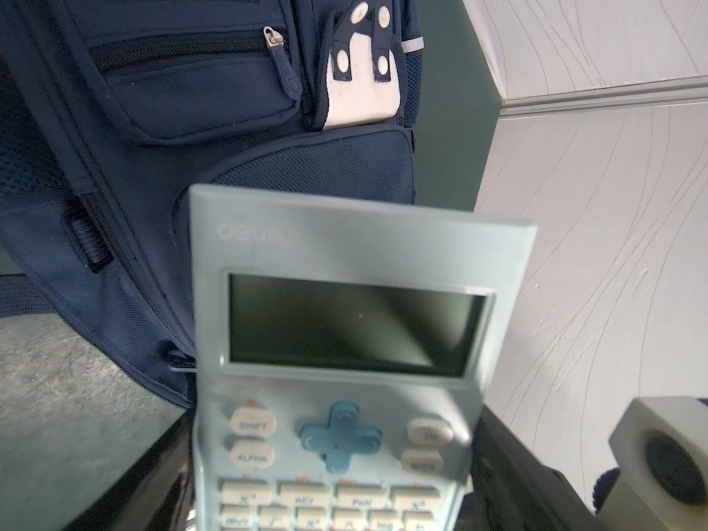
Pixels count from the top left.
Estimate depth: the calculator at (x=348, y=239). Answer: Around 6.3 cm.
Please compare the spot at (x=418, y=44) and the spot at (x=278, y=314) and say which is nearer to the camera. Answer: The spot at (x=278, y=314).
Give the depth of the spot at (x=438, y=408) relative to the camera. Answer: Around 7.7 cm.
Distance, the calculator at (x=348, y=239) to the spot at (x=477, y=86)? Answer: Around 70.3 cm.
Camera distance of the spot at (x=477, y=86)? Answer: Around 62.7 cm.
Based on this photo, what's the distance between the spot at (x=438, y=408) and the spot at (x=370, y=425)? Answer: Around 1.7 cm.
